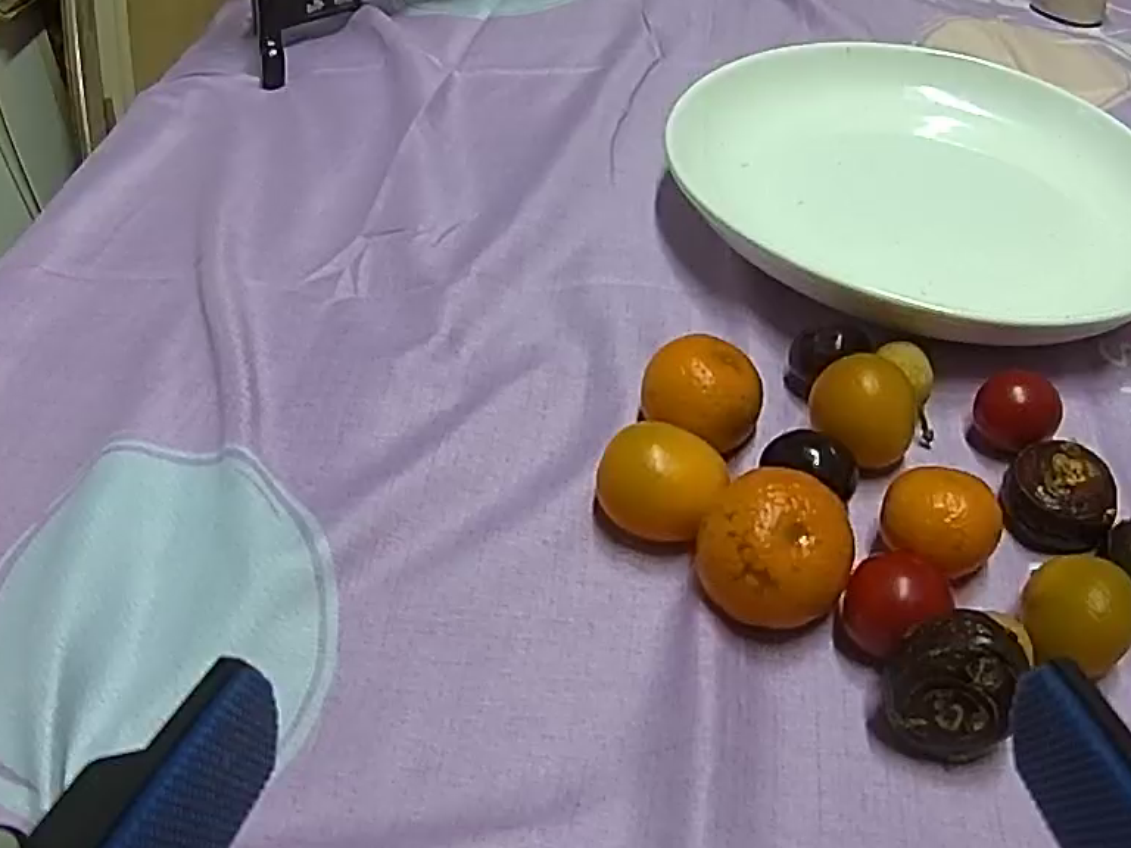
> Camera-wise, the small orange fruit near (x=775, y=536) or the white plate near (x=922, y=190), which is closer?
the small orange fruit
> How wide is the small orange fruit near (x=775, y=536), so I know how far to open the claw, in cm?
4.3 centimetres
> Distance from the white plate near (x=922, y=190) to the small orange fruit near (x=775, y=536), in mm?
247 millimetres
